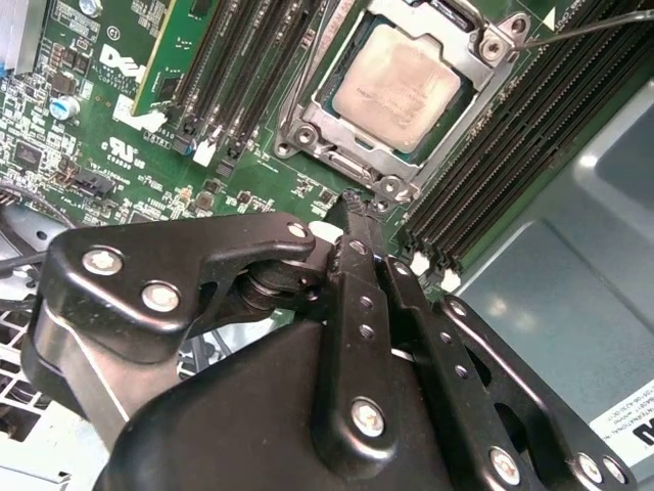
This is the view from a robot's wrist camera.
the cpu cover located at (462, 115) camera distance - 7.0 in
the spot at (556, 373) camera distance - 5.9 in
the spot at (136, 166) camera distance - 7.6 in
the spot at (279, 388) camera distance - 2.7 in
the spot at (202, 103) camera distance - 6.8 in
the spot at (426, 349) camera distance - 3.5 in
